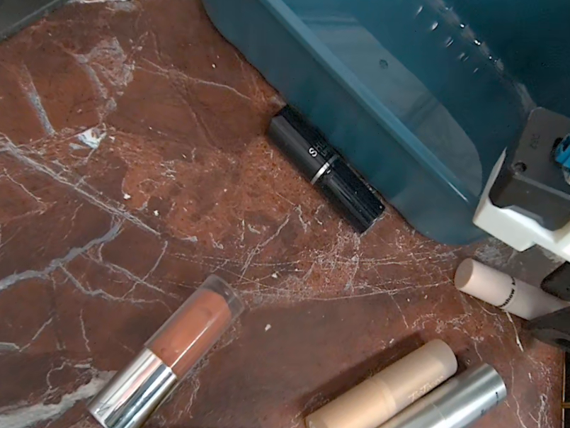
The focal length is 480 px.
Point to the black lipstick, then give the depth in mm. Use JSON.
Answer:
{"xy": [327, 169], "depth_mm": 255}

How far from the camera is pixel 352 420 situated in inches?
8.44

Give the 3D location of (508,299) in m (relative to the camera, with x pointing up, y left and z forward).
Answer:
(-0.047, -0.131, 0.269)

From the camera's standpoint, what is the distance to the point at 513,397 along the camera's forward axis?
262 mm

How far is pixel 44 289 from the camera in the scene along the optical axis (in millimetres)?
217

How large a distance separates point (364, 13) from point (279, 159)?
0.383 feet

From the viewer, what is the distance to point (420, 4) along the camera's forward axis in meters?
0.34

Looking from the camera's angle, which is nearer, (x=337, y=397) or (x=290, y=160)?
(x=337, y=397)

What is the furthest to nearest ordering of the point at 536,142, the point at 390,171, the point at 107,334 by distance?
the point at 390,171 → the point at 107,334 → the point at 536,142

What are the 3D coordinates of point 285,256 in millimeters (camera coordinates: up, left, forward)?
(-22, -1, 253)

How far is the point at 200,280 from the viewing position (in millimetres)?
236

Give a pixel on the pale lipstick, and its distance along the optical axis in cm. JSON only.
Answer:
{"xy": [504, 285], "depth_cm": 26.6}

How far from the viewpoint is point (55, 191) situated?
9.15 inches

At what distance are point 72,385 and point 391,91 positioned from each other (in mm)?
235

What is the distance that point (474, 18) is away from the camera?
334 mm

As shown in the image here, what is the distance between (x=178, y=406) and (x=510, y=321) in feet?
0.65

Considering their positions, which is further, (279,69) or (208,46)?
(208,46)

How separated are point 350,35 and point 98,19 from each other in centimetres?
14.6

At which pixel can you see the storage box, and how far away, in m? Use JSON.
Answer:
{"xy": [366, 27], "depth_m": 0.315}

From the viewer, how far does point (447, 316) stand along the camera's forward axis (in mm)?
267
